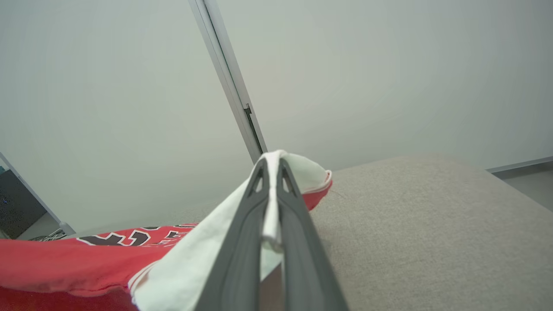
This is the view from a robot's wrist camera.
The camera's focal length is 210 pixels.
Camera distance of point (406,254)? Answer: approximately 0.250m
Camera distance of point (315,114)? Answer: approximately 0.668m
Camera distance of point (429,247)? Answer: approximately 0.249m
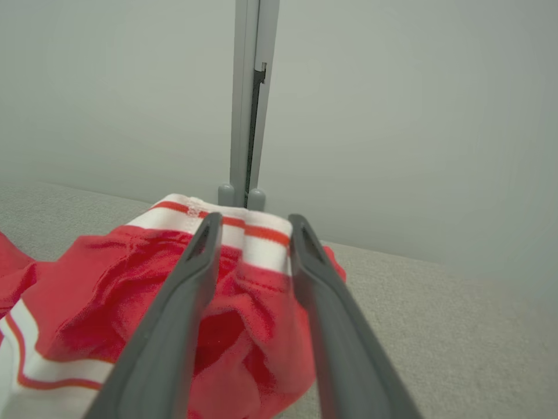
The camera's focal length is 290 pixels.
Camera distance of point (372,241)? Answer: approximately 0.663m
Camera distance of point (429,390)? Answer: approximately 0.225m
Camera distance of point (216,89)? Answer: approximately 0.515m
